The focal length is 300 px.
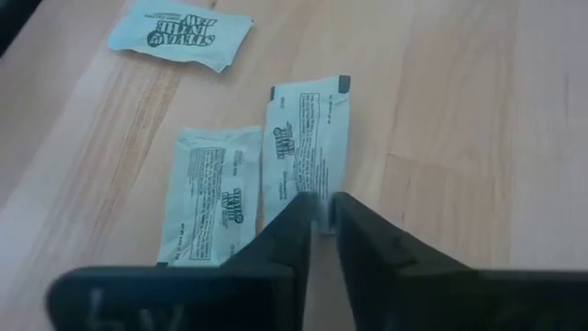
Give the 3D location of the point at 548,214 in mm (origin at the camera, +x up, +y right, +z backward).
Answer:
(-16, 82, -95)

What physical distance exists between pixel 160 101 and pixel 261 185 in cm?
5.3

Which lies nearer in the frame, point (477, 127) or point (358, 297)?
point (358, 297)

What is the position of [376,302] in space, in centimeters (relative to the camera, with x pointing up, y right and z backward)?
(-3.3, 2.0, -7.1)

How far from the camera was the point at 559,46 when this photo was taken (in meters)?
0.113

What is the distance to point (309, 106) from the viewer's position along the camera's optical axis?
112 millimetres

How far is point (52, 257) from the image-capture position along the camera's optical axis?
0.329 ft

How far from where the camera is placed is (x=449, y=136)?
0.350 ft

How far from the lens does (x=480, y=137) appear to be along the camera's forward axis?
0.105 metres

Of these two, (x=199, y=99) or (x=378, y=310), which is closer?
(x=378, y=310)

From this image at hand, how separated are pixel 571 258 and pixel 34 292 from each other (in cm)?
17.5

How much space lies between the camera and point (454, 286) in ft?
0.137

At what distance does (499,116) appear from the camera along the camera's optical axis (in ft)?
0.352

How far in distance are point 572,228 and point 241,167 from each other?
0.374 ft

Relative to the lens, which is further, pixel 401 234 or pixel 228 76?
pixel 228 76

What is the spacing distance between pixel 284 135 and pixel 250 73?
2.9 centimetres

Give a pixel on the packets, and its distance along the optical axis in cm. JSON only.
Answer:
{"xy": [308, 146], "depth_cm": 11.1}

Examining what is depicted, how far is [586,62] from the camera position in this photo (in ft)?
0.373
